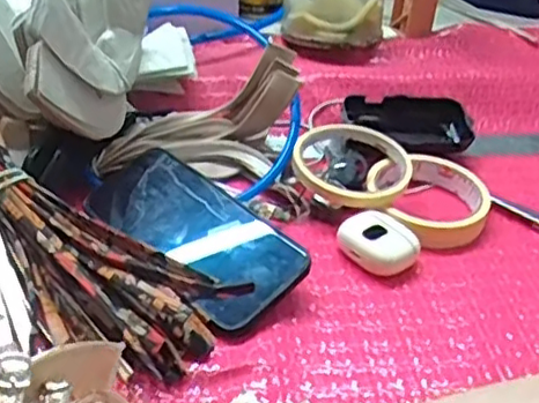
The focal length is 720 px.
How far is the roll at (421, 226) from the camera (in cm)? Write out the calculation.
Opposite edges: (368, 189), (489, 190)
Actual size ≈ 9.0 cm
Apparent size = sqrt((489 - 368)^2 + (190 - 189)^2) = 121 px
Depth = focal length * actual size / apparent size = 720 * 9.0 / 121 = 53.6 cm
